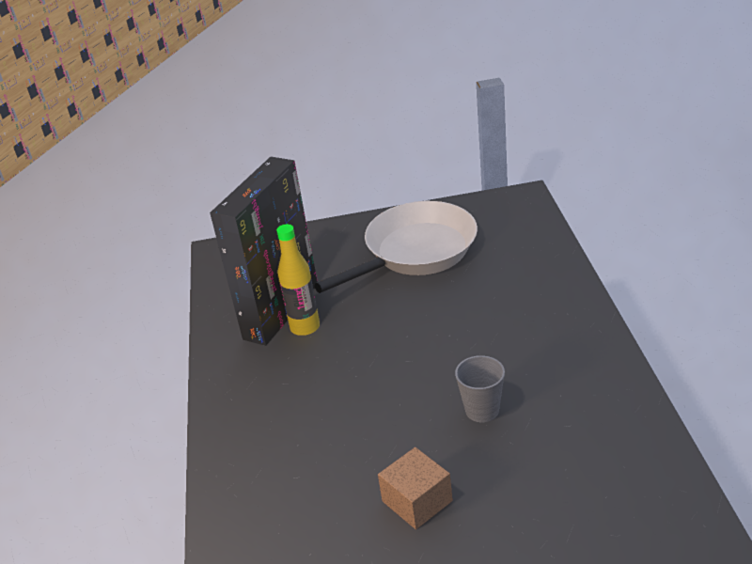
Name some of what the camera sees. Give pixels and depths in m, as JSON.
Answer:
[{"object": "cup", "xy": [479, 377], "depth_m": 1.633}, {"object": "pan", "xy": [413, 241], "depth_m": 2.063}]

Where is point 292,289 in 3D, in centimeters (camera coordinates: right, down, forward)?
(-15.7, 1.3, 178.6)

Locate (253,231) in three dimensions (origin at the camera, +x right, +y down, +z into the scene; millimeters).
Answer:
(-223, -91, 1722)

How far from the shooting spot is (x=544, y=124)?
3840 mm

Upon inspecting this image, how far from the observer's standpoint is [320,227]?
2.158 m

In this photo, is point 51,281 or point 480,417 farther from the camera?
point 51,281

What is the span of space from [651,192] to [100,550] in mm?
2178

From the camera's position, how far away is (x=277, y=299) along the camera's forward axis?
1846mm

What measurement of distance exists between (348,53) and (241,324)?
305.2 cm

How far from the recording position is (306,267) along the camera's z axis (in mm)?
1786

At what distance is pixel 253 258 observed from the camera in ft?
5.706

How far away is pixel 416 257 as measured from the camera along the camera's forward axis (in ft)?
6.607

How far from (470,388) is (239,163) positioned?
98.92 inches

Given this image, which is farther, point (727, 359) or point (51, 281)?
point (51, 281)

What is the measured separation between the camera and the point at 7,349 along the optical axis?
120.25 inches

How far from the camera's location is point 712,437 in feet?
7.955

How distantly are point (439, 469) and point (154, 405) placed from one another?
1.503 m

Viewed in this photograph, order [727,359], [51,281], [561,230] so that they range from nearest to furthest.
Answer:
[561,230]
[727,359]
[51,281]
